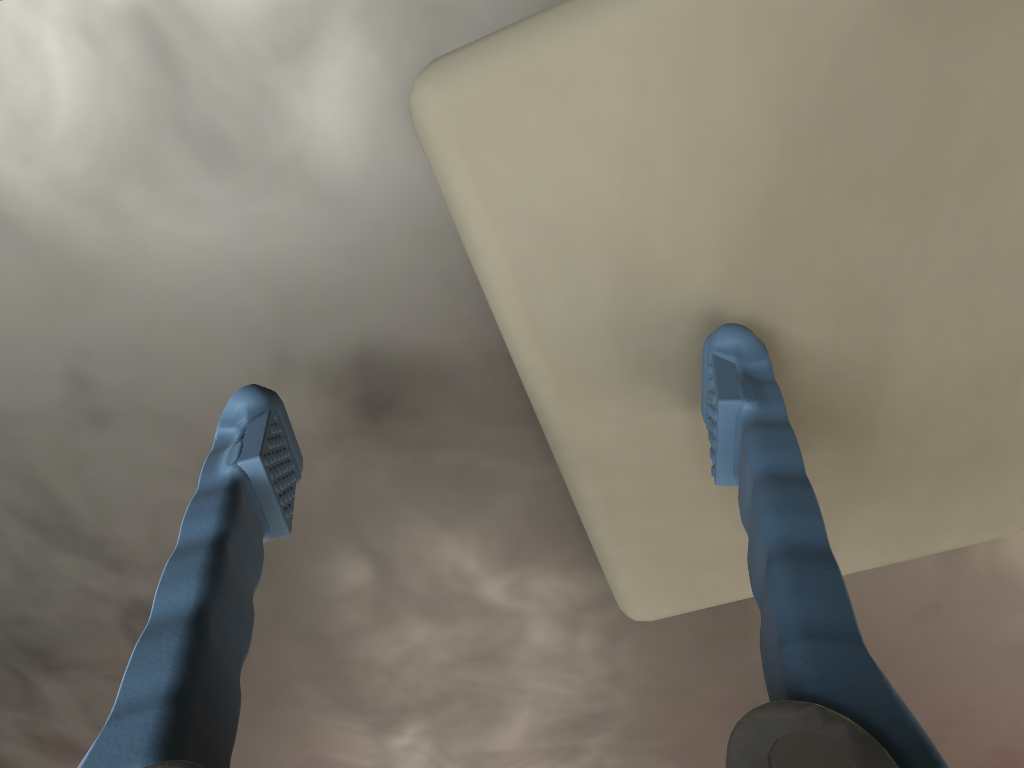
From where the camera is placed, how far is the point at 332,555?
24.9 centimetres

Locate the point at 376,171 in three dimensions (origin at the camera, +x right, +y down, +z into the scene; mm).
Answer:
(-41, -64, 171)

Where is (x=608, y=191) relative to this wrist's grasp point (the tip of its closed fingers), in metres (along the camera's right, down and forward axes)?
(0.031, -0.055, -0.027)

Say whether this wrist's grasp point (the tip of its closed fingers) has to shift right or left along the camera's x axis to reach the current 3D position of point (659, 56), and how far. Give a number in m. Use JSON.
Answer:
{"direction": "right", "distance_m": 0.040}

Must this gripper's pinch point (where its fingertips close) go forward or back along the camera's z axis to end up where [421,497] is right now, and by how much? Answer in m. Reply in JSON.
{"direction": "forward", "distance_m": 0.056}

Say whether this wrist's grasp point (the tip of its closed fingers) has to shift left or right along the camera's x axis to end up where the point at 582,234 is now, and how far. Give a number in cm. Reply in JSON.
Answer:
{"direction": "right", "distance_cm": 2.5}

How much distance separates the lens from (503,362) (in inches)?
7.96

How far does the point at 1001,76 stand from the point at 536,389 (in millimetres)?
140

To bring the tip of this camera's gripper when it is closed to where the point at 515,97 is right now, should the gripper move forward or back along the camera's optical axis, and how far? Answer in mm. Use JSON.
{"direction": "back", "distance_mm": 38}

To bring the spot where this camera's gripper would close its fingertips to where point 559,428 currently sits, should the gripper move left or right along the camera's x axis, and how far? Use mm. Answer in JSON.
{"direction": "right", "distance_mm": 21}

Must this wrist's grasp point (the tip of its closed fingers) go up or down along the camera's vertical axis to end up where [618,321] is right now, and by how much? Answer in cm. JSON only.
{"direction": "up", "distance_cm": 2.3}

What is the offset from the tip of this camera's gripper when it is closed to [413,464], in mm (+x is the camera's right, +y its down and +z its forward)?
(-33, 27, 48)

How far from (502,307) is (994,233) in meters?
0.135

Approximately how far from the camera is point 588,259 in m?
0.158

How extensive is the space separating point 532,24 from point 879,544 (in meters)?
0.208

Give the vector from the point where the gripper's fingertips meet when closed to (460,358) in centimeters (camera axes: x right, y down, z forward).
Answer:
(-1.3, -1.4, 2.5)

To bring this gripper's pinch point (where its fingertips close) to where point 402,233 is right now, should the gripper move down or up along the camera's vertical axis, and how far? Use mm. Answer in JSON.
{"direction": "up", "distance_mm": 52}

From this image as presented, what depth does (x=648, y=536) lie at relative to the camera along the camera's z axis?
208 millimetres

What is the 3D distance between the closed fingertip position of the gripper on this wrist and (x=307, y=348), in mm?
73

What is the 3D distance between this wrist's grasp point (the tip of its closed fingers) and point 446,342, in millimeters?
34
